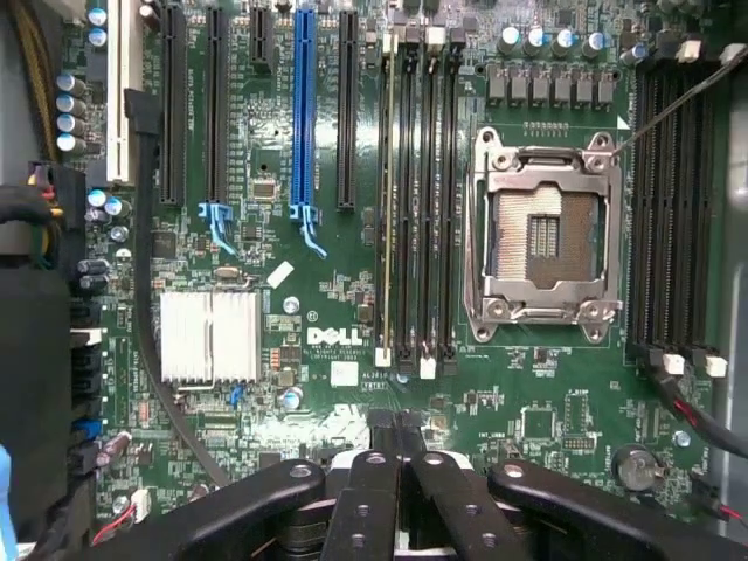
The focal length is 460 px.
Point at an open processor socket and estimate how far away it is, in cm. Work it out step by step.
Location: (545, 235)
Edge pixels: (542, 147), (542, 324)
Size in pixels = 324 - 147 = 177 px
True size ≈ 8.4 cm
Depth = focal length × true size / size in pixels = 460 × 8.4 / 177 = 21.8 cm
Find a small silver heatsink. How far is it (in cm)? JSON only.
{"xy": [210, 336], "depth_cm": 21.6}
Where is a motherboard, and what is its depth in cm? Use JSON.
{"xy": [338, 304], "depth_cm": 22.4}
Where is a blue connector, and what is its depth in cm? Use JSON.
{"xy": [306, 116], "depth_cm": 21.1}
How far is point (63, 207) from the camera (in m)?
0.198
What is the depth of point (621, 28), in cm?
22.2
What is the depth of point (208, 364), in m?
0.216
